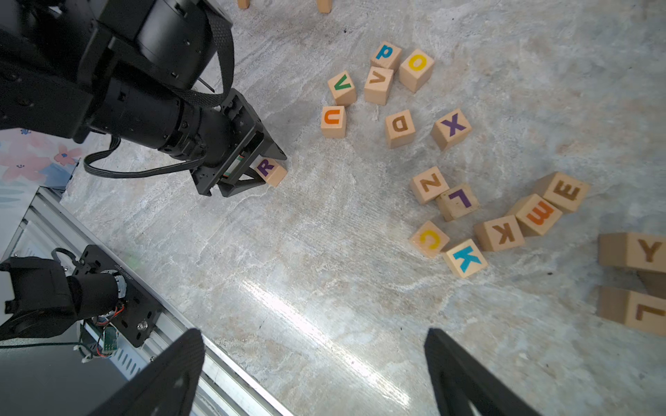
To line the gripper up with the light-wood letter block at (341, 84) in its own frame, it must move 9cm up.
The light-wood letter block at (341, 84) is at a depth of 32cm.
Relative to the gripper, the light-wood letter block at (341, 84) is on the right.
